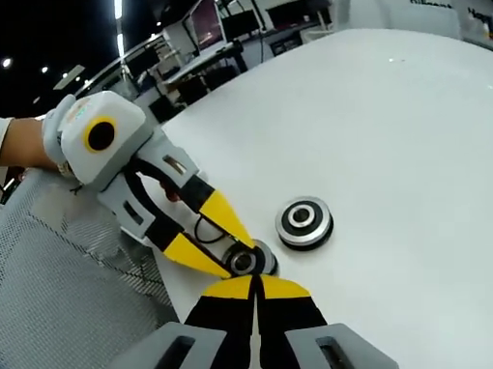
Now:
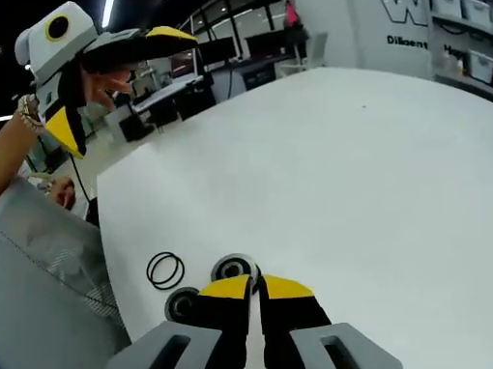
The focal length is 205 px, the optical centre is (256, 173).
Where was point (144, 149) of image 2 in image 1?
[179, 118]
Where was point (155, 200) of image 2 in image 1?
[197, 160]
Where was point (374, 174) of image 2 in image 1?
[424, 118]
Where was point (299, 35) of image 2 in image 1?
[321, 1]
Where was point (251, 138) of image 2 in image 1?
[293, 92]
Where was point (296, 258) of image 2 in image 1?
[362, 200]
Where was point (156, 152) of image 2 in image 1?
[192, 118]
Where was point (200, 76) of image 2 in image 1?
[230, 43]
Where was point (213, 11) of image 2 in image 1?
out of view
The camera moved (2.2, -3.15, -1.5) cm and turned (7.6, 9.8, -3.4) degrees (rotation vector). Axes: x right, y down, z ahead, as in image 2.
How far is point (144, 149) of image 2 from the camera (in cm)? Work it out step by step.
In image 1: (179, 118)
Lens distortion: too large to triangulate
Depth by eye ~ 51.1 cm
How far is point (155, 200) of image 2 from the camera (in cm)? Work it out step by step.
In image 1: (197, 160)
Lens distortion: too large to triangulate
Depth by eye ~ 30.0 cm
